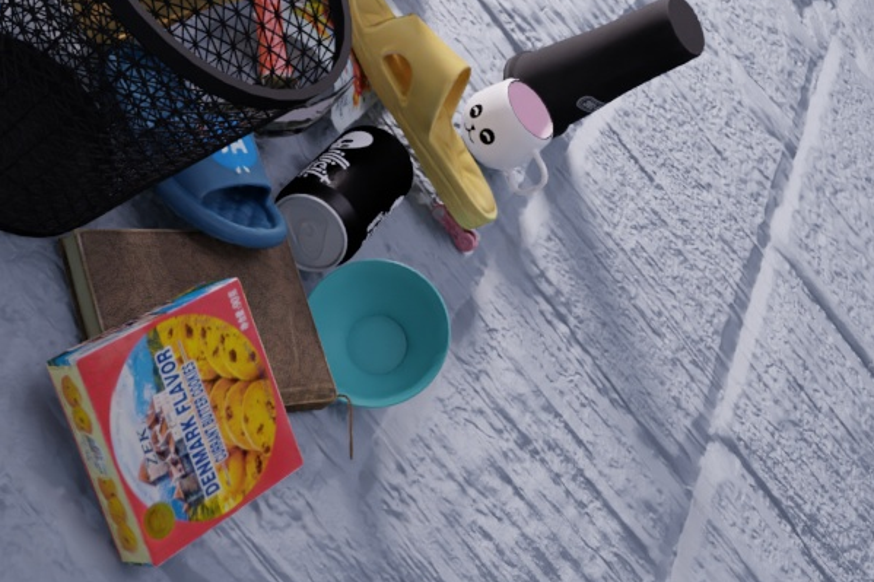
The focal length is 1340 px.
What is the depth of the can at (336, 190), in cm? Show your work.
Opposite edges: (292, 254), (407, 147)
True size ≈ 13.4 cm
Apparent size = √((407 − 292)² + (254 − 147)²) = 157 px
Distance = focal length × true size ÷ apparent size = 1340 × 13.4 ÷ 157 = 114.4 cm
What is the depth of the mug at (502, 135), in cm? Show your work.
Opposite edges: (513, 77), (513, 191)
True size ≈ 11.8 cm
Apparent size = 191 − 77 = 114 px
Distance = focal length × true size ÷ apparent size = 1340 × 11.8 ÷ 114 = 138.7 cm
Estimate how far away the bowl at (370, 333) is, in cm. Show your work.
Opposite edges: (378, 258), (378, 408)
True size ≈ 12.1 cm
Apparent size = 408 − 258 = 150 px
Distance = focal length × true size ÷ apparent size = 1340 × 12.1 ÷ 150 = 108.1 cm
